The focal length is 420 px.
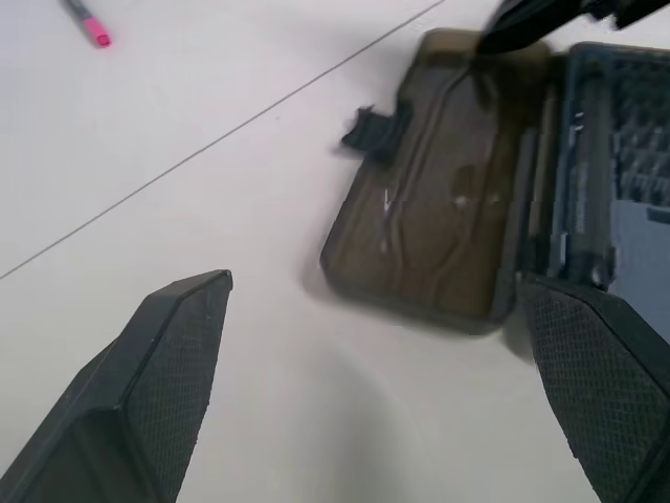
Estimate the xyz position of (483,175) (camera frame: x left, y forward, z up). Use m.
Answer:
(-0.071, 0.199, 0.037)

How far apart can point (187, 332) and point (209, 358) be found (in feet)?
0.04

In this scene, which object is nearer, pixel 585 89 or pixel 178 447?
pixel 178 447

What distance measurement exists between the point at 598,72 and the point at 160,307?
0.23 m

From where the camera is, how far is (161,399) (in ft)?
0.21

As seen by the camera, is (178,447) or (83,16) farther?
(83,16)

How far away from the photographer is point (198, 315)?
0.264 ft

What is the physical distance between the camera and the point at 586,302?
0.07 meters

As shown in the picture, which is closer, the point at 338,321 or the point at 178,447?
the point at 178,447

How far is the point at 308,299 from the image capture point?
178 mm

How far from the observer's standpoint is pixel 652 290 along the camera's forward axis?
0.14m

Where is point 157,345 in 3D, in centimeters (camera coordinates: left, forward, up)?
(2.8, 6.4, -1.4)

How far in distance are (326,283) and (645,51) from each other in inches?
8.15

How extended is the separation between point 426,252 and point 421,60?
0.14 metres

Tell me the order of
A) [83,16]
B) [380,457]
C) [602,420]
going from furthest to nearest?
[83,16] > [380,457] > [602,420]

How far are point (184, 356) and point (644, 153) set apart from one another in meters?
0.20

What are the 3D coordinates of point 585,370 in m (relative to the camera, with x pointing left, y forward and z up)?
(-0.045, 0.073, -0.021)

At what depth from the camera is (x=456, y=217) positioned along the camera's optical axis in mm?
187

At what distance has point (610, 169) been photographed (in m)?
0.17

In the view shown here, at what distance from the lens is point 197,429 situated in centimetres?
7.8

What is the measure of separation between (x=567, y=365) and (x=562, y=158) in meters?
0.13

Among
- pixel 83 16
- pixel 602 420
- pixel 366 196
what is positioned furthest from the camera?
pixel 83 16

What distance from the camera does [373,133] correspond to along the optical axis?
218 mm
